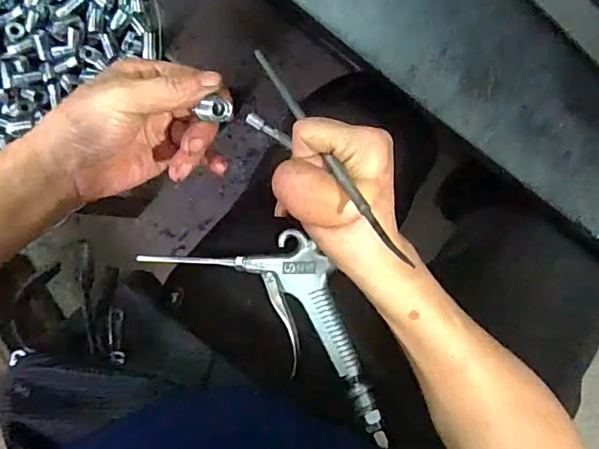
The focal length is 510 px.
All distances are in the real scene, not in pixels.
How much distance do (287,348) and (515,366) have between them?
0.562ft

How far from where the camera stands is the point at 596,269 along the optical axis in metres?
0.320

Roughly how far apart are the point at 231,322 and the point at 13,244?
0.166 meters

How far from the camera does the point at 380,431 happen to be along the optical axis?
38.5 cm

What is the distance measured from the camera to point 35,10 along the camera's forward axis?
523 millimetres

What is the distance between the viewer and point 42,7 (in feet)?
1.715

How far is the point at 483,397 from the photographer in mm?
305

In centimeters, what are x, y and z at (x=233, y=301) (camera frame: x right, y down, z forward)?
(-5.2, 6.2, 42.3)

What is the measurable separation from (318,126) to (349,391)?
21.4 cm

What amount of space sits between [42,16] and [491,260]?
0.484 meters

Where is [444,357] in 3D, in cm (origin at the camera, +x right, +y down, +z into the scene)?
(9.0, 8.2, 30.8)

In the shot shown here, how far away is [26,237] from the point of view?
0.316 metres

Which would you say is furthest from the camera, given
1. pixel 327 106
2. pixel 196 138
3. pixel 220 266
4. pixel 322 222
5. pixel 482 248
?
pixel 327 106

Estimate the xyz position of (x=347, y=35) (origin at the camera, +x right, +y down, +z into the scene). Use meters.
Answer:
(0.030, -0.118, 0.310)

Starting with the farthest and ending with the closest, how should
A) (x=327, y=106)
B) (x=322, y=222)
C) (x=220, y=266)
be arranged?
(x=327, y=106), (x=220, y=266), (x=322, y=222)

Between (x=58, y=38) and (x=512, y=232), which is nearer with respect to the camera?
(x=512, y=232)

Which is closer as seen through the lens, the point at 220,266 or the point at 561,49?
the point at 561,49

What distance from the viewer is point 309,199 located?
27.7 centimetres

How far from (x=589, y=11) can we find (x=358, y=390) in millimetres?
303

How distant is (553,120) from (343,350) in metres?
0.226

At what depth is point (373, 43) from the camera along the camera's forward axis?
30.9 cm

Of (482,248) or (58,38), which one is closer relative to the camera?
(482,248)

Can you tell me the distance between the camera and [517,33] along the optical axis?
11.55 inches
